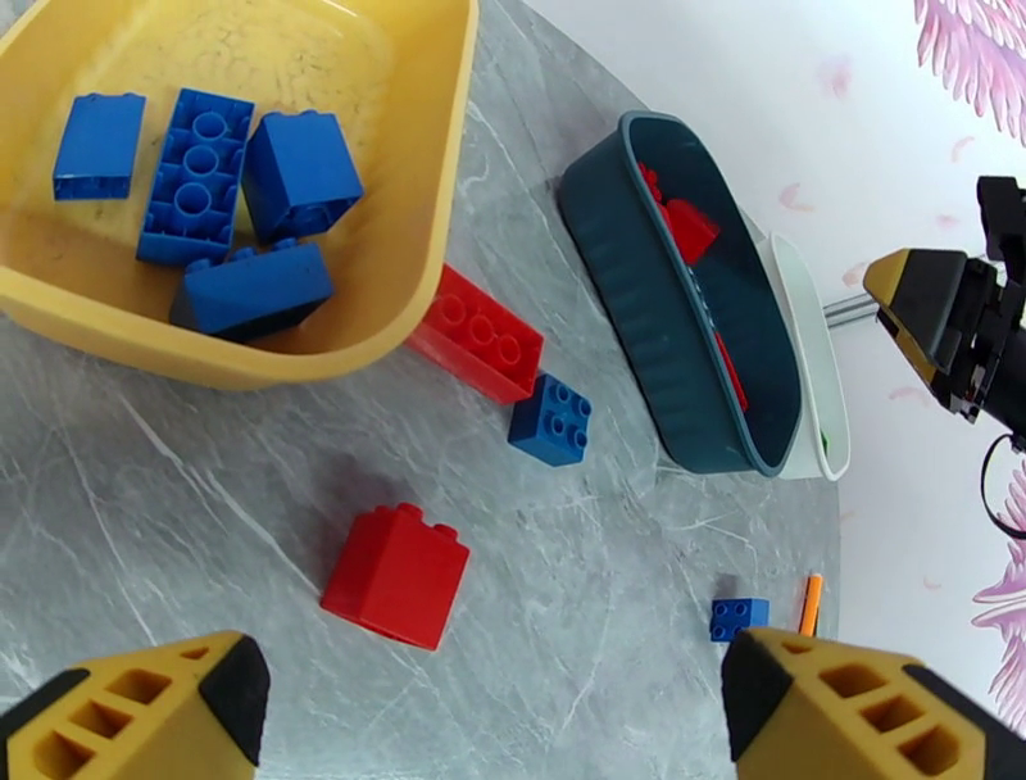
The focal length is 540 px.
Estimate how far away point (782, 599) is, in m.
0.44
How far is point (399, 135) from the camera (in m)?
0.20
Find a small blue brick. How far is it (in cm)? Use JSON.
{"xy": [552, 420], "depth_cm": 23.7}
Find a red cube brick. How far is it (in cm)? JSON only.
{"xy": [395, 576], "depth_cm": 16.1}
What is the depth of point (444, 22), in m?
0.21
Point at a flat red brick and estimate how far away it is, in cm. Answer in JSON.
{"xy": [477, 336], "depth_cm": 22.6}
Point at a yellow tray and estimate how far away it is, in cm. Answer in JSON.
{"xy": [411, 194], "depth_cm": 17.3}
